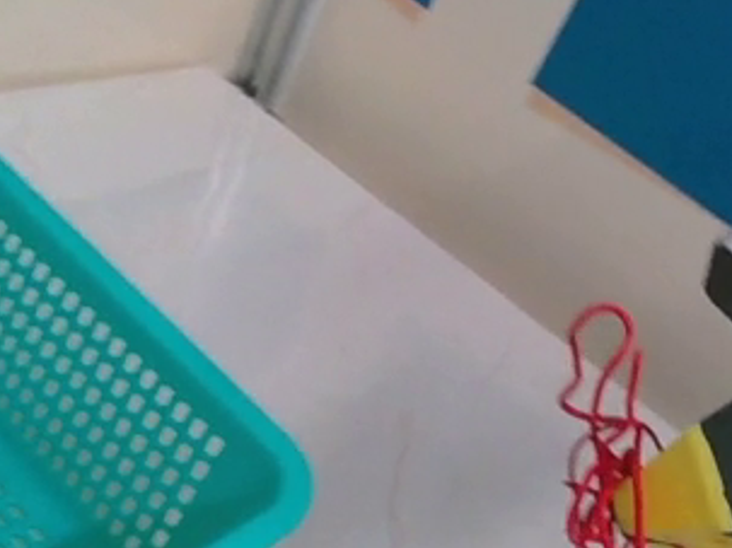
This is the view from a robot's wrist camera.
[INFO] the spot at [407, 184] range from camera: 86.2 cm
[INFO] the spot at [90, 411] distance from viewpoint: 41.7 cm
[INFO] depth to the spot at [457, 59]: 80.5 cm
